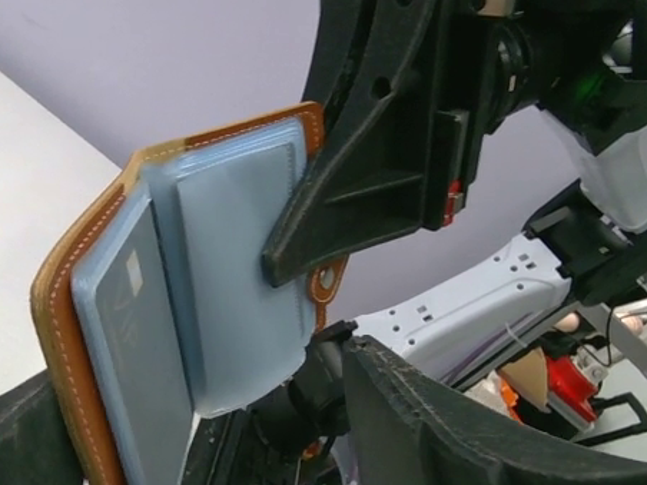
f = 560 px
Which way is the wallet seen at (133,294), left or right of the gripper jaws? left
